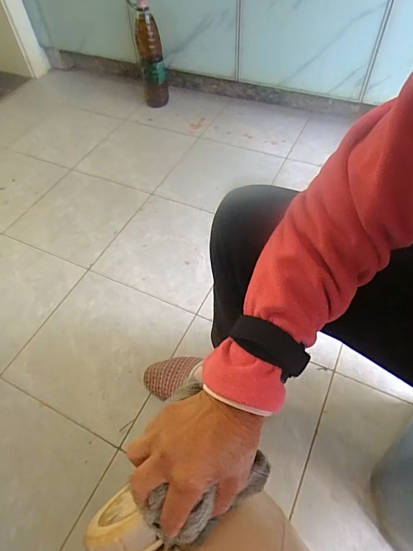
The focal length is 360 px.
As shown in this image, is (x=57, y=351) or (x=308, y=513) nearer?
(x=308, y=513)

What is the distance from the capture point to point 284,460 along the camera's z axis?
2.072ft

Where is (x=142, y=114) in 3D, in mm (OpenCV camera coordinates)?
(-240, -595, 1321)

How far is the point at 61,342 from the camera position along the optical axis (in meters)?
0.793

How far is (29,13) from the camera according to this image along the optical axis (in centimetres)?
134.3

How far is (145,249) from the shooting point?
926 millimetres

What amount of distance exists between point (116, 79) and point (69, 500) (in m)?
1.541

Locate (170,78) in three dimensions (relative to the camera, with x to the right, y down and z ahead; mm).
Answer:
(-138, -755, 1366)

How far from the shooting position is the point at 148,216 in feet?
3.264

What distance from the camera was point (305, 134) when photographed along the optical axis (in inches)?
47.36

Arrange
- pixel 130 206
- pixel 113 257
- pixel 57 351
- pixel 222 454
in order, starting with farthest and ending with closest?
pixel 130 206, pixel 113 257, pixel 57 351, pixel 222 454

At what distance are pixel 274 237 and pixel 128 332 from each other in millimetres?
554

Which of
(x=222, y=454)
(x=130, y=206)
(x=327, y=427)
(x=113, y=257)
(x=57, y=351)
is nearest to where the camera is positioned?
(x=222, y=454)

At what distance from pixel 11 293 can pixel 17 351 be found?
6.85 inches

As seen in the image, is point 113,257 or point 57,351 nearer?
point 57,351

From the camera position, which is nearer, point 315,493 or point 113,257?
point 315,493

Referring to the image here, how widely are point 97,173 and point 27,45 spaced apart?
2.637 feet

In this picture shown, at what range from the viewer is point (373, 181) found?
0.815ft

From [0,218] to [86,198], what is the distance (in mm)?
259

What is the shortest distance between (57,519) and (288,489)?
38.8 cm

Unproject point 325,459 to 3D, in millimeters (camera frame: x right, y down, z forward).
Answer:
(204, 317, 637)

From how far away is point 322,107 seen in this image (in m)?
1.232

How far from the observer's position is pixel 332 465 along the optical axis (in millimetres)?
633
